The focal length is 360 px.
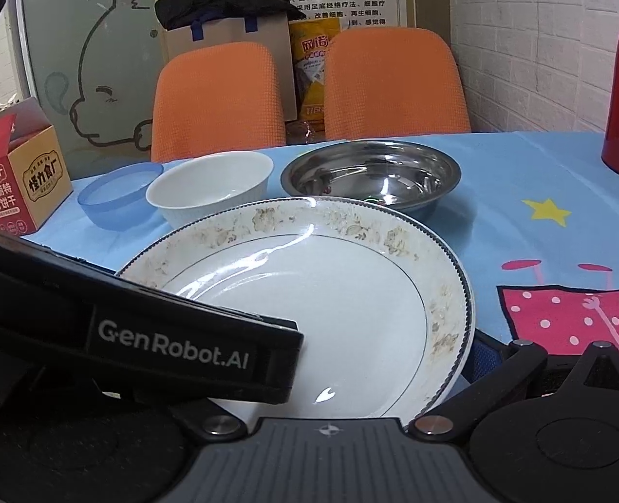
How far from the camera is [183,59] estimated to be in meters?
0.814

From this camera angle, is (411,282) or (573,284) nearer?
(411,282)

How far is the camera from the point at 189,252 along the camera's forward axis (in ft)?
0.637

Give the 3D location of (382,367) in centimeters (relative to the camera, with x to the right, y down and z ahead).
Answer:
(2.9, 4.7, 13.9)

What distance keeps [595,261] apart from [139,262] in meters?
0.316

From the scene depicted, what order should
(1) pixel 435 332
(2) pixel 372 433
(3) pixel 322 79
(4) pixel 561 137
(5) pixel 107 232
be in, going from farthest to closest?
(3) pixel 322 79 → (4) pixel 561 137 → (5) pixel 107 232 → (1) pixel 435 332 → (2) pixel 372 433

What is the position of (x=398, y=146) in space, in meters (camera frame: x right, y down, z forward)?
(0.081, -0.096, 0.318)

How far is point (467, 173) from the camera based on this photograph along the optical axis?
0.358m

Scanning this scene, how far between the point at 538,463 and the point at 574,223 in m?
0.302

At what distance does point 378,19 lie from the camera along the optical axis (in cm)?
111.2

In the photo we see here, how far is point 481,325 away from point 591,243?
14.7 centimetres

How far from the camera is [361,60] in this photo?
0.810 m

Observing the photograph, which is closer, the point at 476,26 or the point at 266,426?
the point at 266,426

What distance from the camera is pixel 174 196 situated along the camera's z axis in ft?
1.076

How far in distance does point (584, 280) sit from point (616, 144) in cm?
27.5

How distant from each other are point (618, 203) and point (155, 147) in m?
0.975

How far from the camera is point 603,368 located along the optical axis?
0.223 ft

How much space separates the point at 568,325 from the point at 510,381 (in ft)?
0.510

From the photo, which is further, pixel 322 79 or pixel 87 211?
pixel 322 79

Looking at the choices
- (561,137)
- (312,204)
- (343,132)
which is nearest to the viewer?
(312,204)

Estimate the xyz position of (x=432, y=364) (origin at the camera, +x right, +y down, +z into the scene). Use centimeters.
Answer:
(4.2, 4.0, 11.9)

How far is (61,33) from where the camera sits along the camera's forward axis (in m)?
1.114

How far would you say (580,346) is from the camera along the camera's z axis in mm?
162
